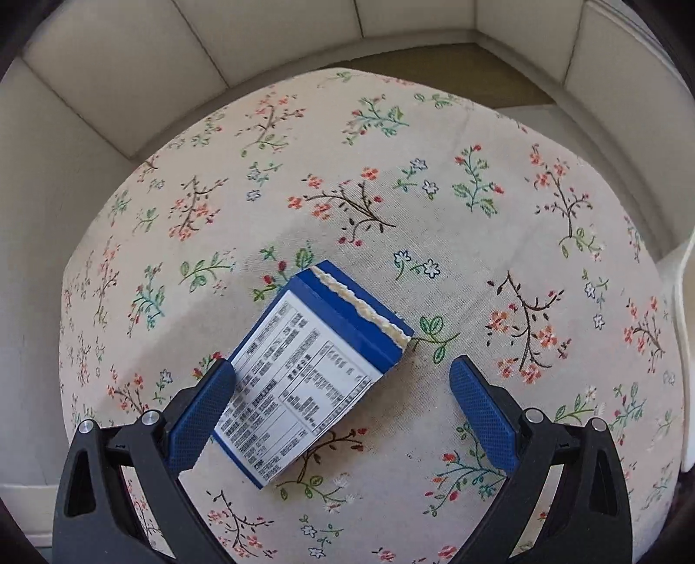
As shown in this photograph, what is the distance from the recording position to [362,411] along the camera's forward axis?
0.113 m

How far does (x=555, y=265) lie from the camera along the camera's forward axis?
110mm

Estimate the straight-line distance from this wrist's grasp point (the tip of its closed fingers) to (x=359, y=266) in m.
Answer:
0.047

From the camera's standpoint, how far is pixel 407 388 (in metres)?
0.112

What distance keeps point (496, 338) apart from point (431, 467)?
2.69 inches

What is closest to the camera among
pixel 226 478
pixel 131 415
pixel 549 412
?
pixel 549 412

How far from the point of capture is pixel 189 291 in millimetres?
142

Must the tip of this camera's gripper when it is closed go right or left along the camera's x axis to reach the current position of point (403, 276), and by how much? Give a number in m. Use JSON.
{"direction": "right", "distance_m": 0.028}

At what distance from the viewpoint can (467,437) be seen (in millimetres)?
99

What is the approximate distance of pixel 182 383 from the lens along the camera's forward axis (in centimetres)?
13.3

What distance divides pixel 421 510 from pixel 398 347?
87 mm

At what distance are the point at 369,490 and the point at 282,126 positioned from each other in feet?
0.771

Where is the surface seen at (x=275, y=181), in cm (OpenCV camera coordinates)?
(-4.2, -6.6, 15.4)

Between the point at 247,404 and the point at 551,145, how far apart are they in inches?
9.81

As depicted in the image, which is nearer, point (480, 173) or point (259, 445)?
point (259, 445)

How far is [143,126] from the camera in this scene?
516 mm

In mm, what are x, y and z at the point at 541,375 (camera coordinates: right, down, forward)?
(97, 43, 98)

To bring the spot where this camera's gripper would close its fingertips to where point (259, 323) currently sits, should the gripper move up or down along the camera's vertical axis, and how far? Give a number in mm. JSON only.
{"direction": "up", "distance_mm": 20}

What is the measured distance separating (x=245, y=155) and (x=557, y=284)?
214 mm

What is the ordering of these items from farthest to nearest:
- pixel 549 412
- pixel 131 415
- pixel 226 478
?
pixel 131 415 > pixel 226 478 > pixel 549 412

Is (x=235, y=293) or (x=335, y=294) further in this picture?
(x=235, y=293)

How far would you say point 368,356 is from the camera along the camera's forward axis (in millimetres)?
101

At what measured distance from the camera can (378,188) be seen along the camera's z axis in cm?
14.0

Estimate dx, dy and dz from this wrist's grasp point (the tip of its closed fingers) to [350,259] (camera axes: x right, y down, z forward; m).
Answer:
(0.003, -0.050, 0.002)

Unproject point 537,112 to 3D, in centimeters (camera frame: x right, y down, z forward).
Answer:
(49.6, -44.6, 43.2)

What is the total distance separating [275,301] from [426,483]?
11.1 cm

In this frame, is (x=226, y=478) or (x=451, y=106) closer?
(x=226, y=478)
